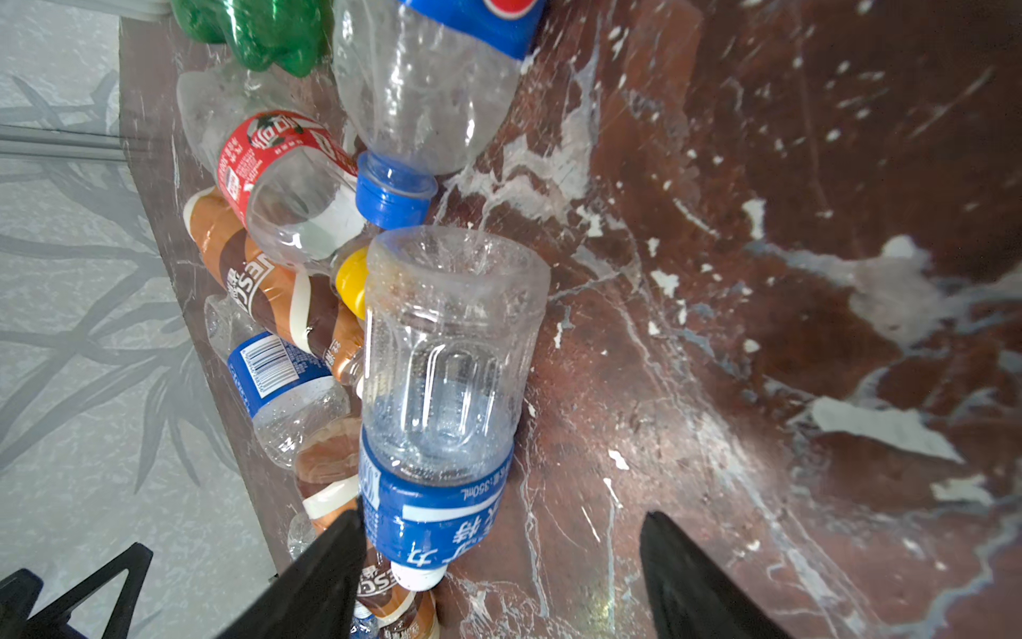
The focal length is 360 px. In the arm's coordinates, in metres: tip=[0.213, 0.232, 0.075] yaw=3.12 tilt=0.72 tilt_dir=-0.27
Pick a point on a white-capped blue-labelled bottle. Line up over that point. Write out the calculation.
White-capped blue-labelled bottle: pixel (427, 347)
Going straight down, the gripper lands at: (600, 419)
Error right in the image ≈ -0.029 m
Error up in the image ≈ 0.039 m
Image right, in the arm's axes = (cos(yaw), sin(yaw)) = (cos(3.12), sin(3.12)) = (-1.000, 0.022)
Image up, in the arm's axes = (-sin(yaw), cos(yaw)) = (-0.022, -1.000)
Move = error right × image right + error up × image up = -0.029 × (-1.000, 0.022) + 0.039 × (-0.022, -1.000) = (0.028, -0.040) m
Target = tip + move = (0.213, 0.232) + (0.028, -0.040) = (0.241, 0.192) m
Length of the move = √(0.028² + (-0.040)²) = 0.049 m
Already lined up (within 0.02 m)? 0.049 ≥ 0.02, so no
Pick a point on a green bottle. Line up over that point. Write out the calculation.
Green bottle: pixel (271, 32)
Going straight down, the gripper lands at: (600, 419)
Error right in the image ≈ -0.161 m
Error up in the image ≈ 0.149 m
Image right, in the arm's axes = (cos(yaw), sin(yaw)) = (cos(3.12), sin(3.12)) = (-1.000, 0.022)
Image up, in the arm's axes = (-sin(yaw), cos(yaw)) = (-0.022, -1.000)
Move = error right × image right + error up × image up = -0.161 × (-1.000, 0.022) + 0.149 × (-0.022, -1.000) = (0.158, -0.153) m
Target = tip + move = (0.213, 0.232) + (0.158, -0.153) = (0.371, 0.079) m
Length of the move = √(0.158² + (-0.153)²) = 0.220 m
Already lined up (within 0.02 m)? 0.220 ≥ 0.02, so no
